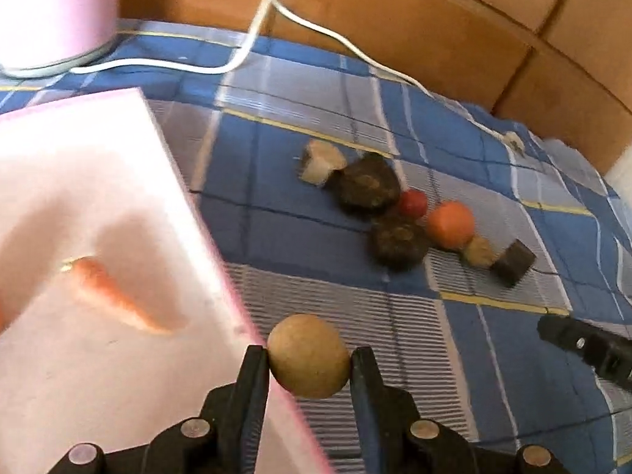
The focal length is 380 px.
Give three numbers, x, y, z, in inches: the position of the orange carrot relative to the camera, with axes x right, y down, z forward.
(-3.5, 0.8, 6.2)
